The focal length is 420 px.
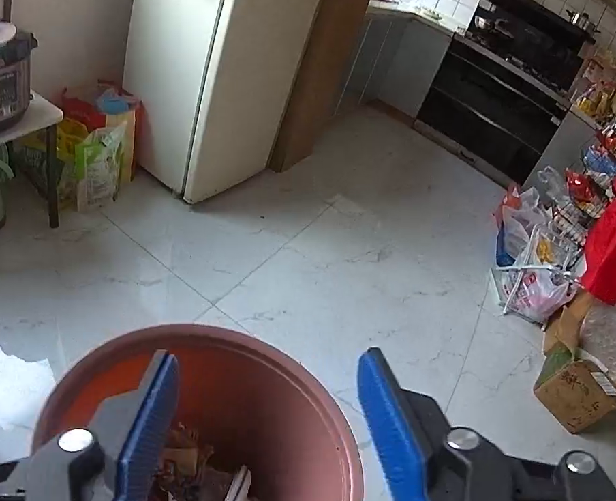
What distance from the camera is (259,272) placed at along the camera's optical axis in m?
1.407

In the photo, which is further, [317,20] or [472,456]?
[317,20]

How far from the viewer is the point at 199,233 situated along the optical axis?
145.2 cm

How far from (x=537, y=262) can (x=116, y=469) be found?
1.919 meters

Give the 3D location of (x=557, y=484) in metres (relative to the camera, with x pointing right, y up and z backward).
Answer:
(0.054, -0.049, -0.067)

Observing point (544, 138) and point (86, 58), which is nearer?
point (86, 58)

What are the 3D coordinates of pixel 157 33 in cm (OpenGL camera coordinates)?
(-48.8, 73.5, -120.9)

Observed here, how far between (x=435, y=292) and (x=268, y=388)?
1390 millimetres

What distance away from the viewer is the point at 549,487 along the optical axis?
0.218 feet

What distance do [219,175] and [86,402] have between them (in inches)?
52.52

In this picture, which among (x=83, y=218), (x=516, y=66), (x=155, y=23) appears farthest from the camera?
(x=516, y=66)

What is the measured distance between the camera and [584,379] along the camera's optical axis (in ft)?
4.190

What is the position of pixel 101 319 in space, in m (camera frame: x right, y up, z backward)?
(-0.578, -0.196, -1.070)

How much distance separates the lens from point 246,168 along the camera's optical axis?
66.29 inches

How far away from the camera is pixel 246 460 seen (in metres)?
0.409

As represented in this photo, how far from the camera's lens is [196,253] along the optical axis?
1374 millimetres

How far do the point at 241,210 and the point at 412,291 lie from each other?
0.737 m

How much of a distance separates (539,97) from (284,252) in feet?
6.824

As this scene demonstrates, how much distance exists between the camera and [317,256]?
1.562 meters

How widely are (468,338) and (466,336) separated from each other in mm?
12

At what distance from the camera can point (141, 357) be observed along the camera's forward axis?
13.13 inches

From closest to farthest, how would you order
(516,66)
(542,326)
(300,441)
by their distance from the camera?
(300,441)
(542,326)
(516,66)

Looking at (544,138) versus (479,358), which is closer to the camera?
(479,358)
